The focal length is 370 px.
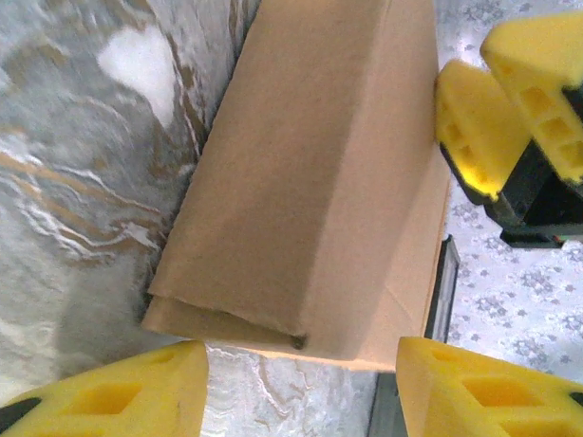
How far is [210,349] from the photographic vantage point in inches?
4.56

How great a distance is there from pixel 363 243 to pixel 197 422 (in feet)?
0.202

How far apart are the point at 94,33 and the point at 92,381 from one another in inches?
2.61

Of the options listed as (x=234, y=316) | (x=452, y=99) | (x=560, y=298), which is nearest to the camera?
(x=234, y=316)

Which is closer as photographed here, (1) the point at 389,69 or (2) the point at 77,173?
(2) the point at 77,173

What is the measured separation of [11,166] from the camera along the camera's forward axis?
62mm

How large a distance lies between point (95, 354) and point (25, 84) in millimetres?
55

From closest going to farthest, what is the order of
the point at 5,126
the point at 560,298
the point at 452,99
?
the point at 5,126, the point at 452,99, the point at 560,298

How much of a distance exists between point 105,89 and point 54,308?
0.145ft

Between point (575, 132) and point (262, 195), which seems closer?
point (262, 195)

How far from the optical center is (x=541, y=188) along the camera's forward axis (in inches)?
7.00

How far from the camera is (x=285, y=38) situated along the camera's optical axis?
0.102m

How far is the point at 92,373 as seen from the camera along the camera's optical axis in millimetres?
72

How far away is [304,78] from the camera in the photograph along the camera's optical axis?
0.315 ft

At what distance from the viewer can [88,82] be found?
71 millimetres

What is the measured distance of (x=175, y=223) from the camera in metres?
0.095

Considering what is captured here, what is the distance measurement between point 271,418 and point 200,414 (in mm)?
82

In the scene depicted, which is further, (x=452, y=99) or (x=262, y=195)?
(x=452, y=99)

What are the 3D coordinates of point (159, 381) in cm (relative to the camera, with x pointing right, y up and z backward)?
(-2.5, -3.0, -6.9)

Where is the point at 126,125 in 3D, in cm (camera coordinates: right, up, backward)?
(-3.5, 2.0, -8.0)

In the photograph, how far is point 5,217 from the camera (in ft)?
0.203

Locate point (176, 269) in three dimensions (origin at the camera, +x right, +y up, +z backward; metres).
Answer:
(-0.027, -0.012, -0.088)
